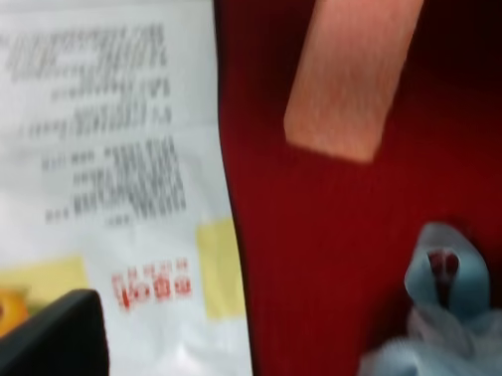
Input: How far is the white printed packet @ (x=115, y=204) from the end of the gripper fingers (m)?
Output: 0.10 m
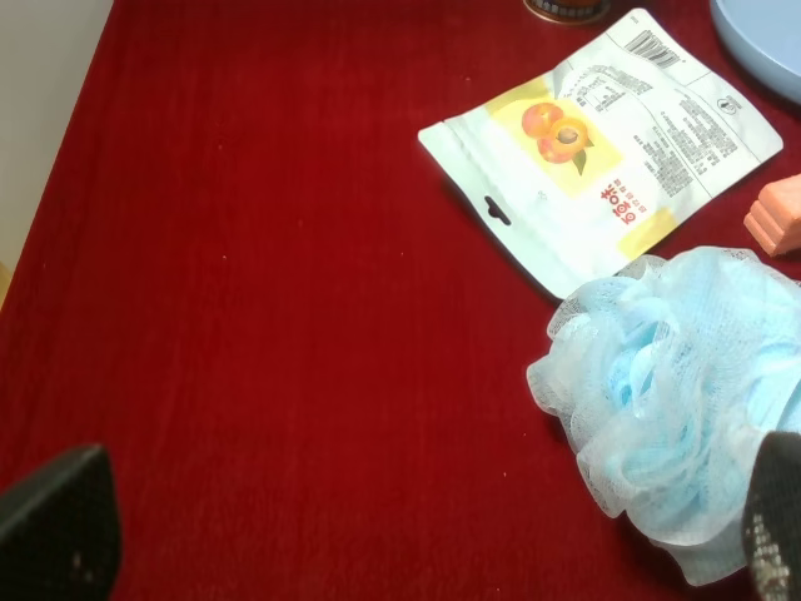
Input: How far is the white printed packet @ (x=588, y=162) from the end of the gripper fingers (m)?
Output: 0.36 m
